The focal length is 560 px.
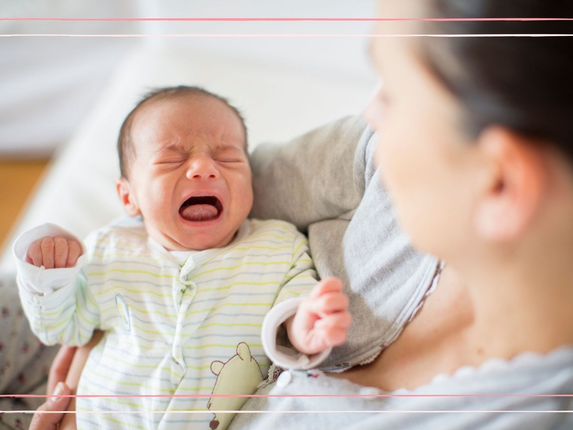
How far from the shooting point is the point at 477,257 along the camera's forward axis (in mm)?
425

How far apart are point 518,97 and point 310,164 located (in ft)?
0.88

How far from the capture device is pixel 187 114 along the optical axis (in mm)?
557

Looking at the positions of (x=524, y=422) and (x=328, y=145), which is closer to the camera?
(x=524, y=422)

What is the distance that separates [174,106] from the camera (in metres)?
0.56

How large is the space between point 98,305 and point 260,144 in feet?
0.84

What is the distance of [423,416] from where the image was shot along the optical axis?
0.47 metres

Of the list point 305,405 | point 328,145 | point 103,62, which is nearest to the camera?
point 305,405

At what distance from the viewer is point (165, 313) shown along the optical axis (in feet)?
1.77

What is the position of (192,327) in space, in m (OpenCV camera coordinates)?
(-0.09, 0.11, 0.53)

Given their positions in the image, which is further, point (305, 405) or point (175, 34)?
point (175, 34)

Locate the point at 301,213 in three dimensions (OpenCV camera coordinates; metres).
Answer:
(0.02, 0.00, 0.63)

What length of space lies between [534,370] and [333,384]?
0.58 feet

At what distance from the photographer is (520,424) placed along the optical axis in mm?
457

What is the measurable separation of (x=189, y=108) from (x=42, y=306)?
26cm

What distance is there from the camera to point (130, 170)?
590mm

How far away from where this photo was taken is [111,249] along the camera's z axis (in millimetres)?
602

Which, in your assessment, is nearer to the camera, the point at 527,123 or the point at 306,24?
the point at 527,123

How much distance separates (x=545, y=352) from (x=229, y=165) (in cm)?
34

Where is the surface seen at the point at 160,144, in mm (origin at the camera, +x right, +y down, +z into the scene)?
(-125, -70, 552)

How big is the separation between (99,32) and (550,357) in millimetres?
645

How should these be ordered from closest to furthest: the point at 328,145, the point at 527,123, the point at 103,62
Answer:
1. the point at 527,123
2. the point at 328,145
3. the point at 103,62

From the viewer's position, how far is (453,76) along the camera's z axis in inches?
15.7
